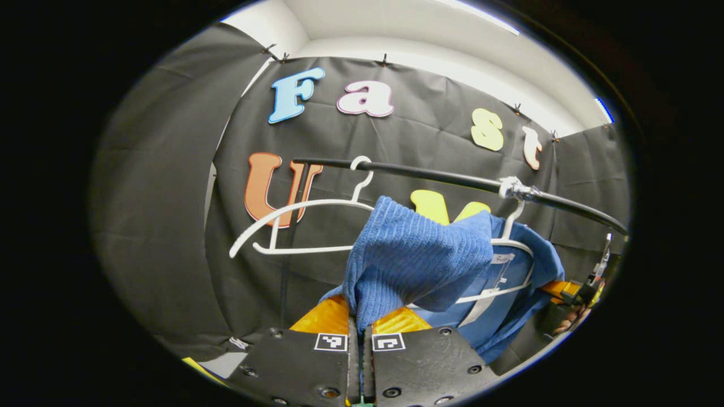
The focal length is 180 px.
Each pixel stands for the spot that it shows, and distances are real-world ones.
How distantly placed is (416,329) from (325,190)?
564mm

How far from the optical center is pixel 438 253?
9.6 centimetres

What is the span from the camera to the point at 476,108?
22.96 inches

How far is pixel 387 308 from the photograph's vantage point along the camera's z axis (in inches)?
3.58

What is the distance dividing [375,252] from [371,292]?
3.0 centimetres

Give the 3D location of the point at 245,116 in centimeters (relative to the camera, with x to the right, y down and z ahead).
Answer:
(-49.1, -43.9, 56.2)

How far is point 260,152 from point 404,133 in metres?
0.552

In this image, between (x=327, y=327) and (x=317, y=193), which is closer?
(x=327, y=327)

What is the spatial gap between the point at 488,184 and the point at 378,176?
44.1cm

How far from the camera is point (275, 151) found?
0.604 metres

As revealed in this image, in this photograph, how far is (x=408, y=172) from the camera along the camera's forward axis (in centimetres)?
24.8

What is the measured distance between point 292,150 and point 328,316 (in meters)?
0.649

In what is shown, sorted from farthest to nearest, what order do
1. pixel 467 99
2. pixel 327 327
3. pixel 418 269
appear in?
1. pixel 467 99
2. pixel 418 269
3. pixel 327 327

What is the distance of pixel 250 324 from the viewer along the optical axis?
2.185 feet

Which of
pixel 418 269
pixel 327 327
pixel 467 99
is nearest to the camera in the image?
pixel 327 327

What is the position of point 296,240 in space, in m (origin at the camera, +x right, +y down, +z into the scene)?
(-0.230, 0.137, 0.603)

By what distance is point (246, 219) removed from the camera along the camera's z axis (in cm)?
60.3

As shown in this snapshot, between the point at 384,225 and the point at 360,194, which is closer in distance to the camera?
the point at 384,225

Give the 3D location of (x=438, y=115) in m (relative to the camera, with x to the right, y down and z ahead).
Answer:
(0.316, -0.422, 0.596)

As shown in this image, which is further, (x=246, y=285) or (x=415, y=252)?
(x=246, y=285)

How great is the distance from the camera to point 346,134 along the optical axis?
606 mm

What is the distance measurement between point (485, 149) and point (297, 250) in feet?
2.596

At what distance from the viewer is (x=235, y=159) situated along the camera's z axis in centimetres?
57.6
